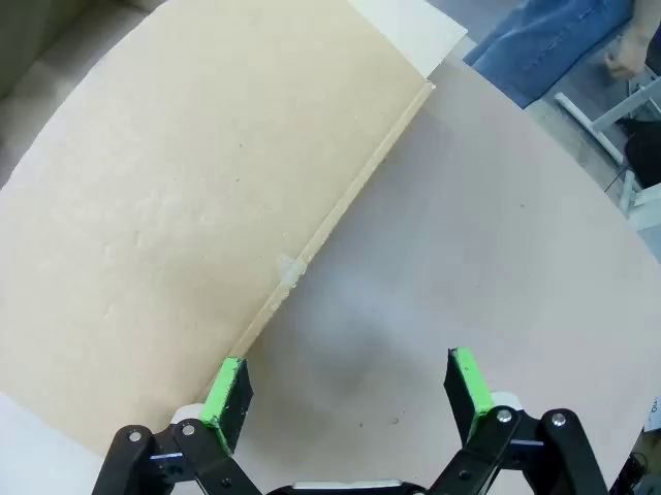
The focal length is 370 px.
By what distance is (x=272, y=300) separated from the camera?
0.492ft

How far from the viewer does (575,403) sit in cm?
27.3

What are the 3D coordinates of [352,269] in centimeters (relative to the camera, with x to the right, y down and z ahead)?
(1.5, 1.1, 26.5)

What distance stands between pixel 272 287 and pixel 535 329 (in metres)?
0.238

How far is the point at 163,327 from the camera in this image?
0.429ft

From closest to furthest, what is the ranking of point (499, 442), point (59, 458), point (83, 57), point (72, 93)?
point (499, 442), point (72, 93), point (59, 458), point (83, 57)

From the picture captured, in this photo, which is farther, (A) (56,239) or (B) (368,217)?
(B) (368,217)

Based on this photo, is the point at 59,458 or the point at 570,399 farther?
the point at 570,399

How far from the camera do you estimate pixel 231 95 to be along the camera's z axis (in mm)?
137

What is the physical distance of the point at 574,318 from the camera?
28.4 cm

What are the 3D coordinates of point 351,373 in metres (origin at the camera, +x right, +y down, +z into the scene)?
(0.014, 0.084, 0.253)

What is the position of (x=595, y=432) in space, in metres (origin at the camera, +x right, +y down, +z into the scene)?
(0.258, 0.174, 0.272)

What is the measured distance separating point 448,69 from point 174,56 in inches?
10.45

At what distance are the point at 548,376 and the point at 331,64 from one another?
0.960ft

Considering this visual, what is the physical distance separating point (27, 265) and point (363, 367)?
0.703 feet

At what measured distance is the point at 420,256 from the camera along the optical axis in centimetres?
27.3

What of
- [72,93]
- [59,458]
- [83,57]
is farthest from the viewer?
[83,57]

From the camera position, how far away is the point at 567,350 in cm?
27.9

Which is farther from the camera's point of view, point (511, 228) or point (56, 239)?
point (511, 228)

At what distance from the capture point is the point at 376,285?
265mm

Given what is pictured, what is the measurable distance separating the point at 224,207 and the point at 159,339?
0.057 meters

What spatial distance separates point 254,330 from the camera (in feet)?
0.487

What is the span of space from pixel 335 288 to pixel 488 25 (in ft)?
5.578
